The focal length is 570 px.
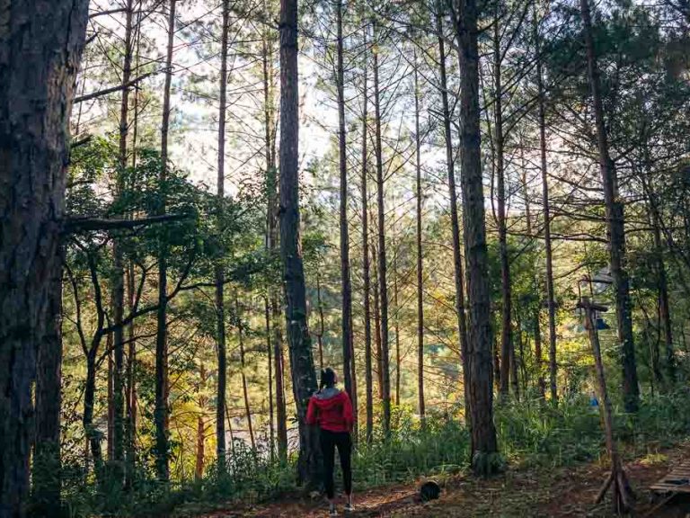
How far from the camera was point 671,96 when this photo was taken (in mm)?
12264

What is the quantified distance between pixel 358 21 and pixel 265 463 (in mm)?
10166

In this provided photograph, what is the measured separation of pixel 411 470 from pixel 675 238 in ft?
32.2

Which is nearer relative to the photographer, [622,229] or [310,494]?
[310,494]

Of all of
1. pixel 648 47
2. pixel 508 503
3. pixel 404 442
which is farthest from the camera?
pixel 648 47

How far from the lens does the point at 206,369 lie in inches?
891

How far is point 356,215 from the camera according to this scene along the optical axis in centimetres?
2012

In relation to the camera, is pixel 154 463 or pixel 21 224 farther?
pixel 154 463

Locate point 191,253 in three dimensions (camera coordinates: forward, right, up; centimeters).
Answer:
(896, -243, 9)

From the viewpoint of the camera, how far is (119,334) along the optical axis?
39.2 feet

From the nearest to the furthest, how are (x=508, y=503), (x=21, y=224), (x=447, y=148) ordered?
1. (x=21, y=224)
2. (x=508, y=503)
3. (x=447, y=148)

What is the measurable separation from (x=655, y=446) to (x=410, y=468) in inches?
143

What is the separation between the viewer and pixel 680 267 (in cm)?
1379

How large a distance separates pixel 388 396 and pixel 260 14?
11.3 m

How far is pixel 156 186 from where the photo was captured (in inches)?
337

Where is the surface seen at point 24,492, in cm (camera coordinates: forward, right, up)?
(204, -117, -85)

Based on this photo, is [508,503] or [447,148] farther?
[447,148]

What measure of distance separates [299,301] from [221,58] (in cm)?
986

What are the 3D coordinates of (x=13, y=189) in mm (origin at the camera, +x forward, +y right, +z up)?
(2070, -1229, 258)

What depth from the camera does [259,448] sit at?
9.09m

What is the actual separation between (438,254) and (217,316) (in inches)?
579

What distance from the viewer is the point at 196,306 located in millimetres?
10736

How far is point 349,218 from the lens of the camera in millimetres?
19816
